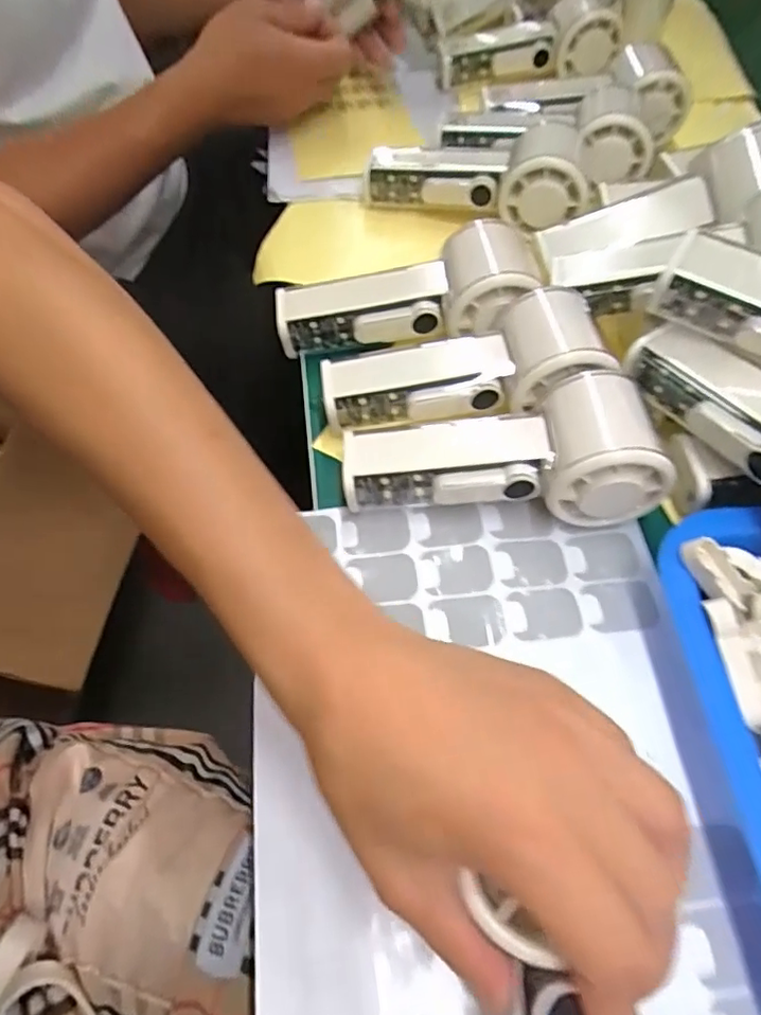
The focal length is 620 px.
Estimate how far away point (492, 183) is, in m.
0.403
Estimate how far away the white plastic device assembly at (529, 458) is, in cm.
30.6
